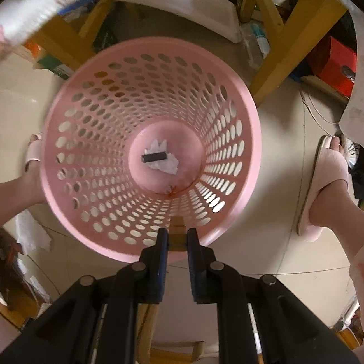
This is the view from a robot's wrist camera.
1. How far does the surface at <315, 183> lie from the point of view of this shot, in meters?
Close to 0.318 m.
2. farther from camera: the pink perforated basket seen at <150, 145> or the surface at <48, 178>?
The pink perforated basket seen at <150, 145> is more distant.
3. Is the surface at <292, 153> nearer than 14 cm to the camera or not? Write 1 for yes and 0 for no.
0
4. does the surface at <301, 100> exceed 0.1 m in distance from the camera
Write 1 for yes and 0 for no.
1
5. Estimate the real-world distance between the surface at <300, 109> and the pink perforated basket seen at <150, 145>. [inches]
Somewhere around 15.2 in.
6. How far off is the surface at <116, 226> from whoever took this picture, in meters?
Its depth is about 0.198 m.
